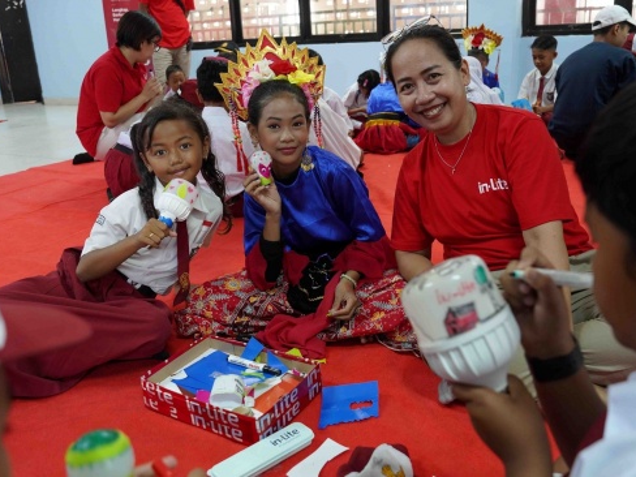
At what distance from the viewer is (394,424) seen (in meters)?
1.62

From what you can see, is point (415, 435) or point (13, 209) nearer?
point (415, 435)

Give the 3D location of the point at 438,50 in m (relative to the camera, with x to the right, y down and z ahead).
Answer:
(0.32, -0.51, 1.72)

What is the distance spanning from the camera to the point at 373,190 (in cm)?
402

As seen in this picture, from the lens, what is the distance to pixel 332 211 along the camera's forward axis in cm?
219

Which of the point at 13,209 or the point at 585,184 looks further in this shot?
the point at 13,209

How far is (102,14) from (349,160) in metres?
6.40

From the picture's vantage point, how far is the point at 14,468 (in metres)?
1.54

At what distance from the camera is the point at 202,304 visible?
86.3 inches

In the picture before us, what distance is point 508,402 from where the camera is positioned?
0.77m

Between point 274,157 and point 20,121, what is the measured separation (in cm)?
701

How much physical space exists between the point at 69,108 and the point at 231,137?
23.5 feet

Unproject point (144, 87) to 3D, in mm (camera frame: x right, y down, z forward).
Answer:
(-1016, -879, 3762)

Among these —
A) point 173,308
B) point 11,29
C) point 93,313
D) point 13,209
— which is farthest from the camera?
point 11,29

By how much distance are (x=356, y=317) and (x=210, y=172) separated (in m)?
0.73

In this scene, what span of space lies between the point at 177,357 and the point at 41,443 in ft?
1.35

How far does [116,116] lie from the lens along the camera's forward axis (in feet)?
12.0

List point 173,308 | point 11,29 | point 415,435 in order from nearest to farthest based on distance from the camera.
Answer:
point 415,435 → point 173,308 → point 11,29

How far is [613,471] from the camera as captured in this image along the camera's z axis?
23.2 inches

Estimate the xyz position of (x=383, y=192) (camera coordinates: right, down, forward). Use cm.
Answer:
(41, -29, 397)

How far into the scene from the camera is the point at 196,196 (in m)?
1.98

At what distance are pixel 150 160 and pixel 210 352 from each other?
2.12 feet

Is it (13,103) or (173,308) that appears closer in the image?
(173,308)
